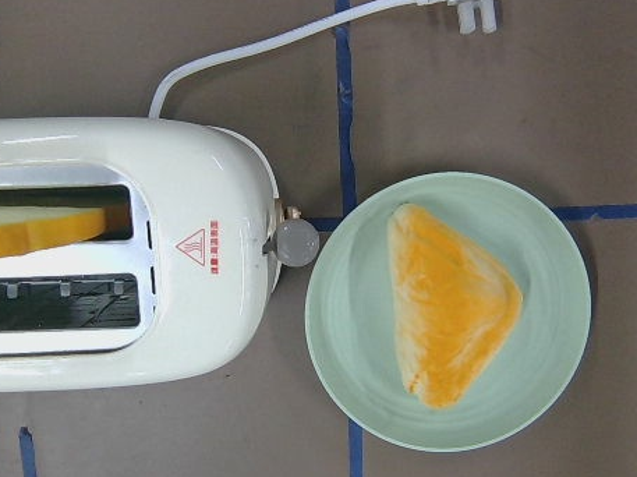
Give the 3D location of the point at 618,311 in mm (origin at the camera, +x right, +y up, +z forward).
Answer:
(222, -54, 474)

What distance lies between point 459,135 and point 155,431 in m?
0.31

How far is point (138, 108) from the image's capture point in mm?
452

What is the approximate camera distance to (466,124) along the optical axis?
456mm

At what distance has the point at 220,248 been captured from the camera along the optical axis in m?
0.30

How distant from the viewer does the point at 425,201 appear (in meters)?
0.45

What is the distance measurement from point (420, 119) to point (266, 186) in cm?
14.6

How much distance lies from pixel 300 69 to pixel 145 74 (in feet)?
0.35

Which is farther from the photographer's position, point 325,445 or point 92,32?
point 325,445

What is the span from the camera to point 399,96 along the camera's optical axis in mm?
453

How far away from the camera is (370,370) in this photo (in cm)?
46.9

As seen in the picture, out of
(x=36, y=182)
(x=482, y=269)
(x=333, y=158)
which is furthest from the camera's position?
(x=333, y=158)

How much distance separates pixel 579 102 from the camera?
1.495 ft

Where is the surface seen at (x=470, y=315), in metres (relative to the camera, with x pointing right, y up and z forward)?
(0.101, -0.051, 0.424)

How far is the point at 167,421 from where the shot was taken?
0.48 metres

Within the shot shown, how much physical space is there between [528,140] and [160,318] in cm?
29.1

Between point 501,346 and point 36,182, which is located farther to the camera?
point 501,346

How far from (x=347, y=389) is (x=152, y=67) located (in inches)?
10.40

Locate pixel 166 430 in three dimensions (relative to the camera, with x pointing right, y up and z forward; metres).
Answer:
(-0.114, -0.144, 0.479)

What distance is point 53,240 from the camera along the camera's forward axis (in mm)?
275

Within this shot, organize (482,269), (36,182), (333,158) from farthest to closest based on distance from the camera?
(333,158), (482,269), (36,182)

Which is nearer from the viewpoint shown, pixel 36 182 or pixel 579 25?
pixel 36 182

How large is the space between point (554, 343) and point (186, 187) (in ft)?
0.98
